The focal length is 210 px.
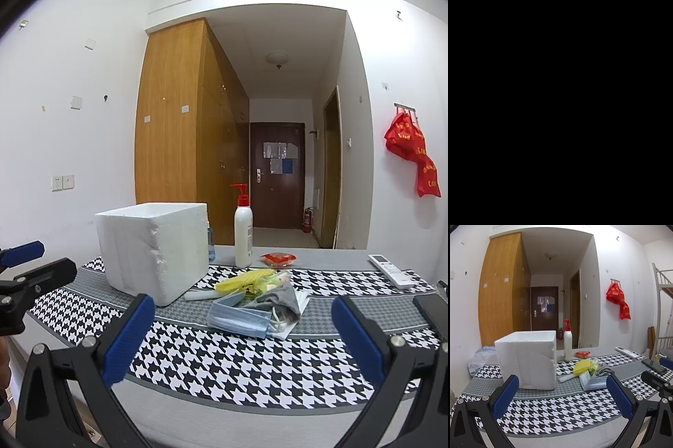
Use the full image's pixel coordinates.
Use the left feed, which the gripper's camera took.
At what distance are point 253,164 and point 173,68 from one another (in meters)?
2.674

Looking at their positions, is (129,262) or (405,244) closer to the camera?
(129,262)

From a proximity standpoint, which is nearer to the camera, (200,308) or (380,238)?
(200,308)

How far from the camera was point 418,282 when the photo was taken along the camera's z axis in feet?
1.073

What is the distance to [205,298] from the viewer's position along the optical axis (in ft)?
1.217

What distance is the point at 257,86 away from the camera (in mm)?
3005

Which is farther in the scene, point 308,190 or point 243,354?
point 308,190

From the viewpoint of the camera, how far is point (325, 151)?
2554mm

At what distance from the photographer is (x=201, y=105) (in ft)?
5.016

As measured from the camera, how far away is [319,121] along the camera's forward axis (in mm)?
2839

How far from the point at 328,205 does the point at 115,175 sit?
2.558m

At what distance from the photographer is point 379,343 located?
0.054 metres

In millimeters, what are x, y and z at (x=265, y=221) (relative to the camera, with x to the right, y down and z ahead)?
(806, -56, 4044)

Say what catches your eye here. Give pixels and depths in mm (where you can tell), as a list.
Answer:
- white pump bottle [243,234]: 486 mm
- white remote [391,270]: 370 mm
- grey cloth [277,299]: 281 mm
- red packet [277,259]: 496 mm
- dark phone [445,322]
- open white foam box [154,250]: 322 mm

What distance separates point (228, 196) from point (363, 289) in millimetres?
2234

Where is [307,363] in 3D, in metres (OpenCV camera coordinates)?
(0.098, 0.171, 0.202)

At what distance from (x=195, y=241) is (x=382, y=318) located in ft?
1.246

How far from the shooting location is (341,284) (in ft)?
1.262
